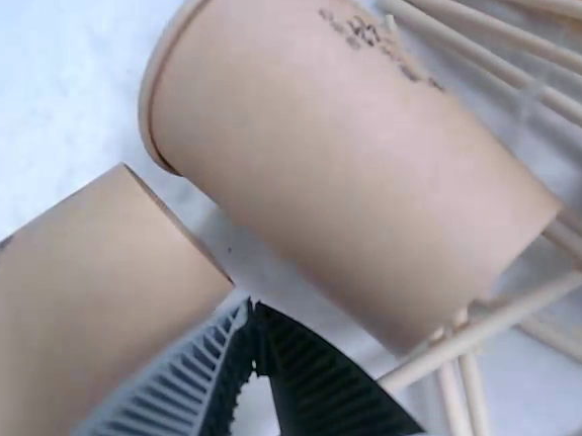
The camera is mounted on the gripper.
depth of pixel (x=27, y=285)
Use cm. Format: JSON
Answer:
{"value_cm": 10.7}
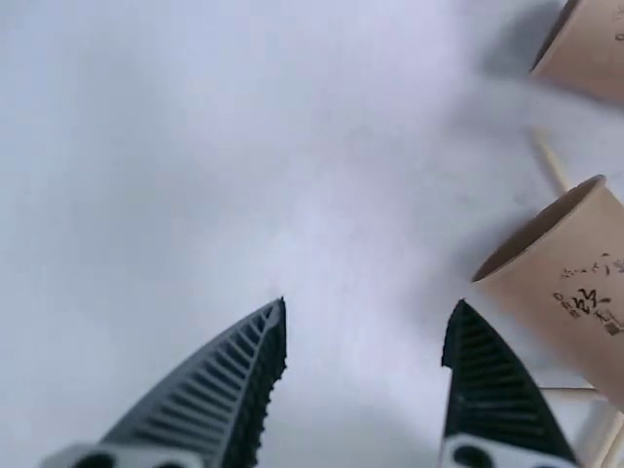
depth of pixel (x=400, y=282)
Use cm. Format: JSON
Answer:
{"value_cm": 24.5}
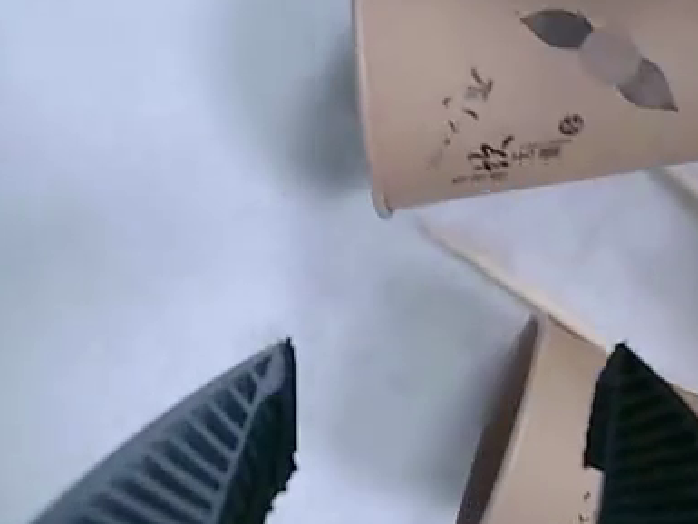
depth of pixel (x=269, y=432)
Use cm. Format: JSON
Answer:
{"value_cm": 11.4}
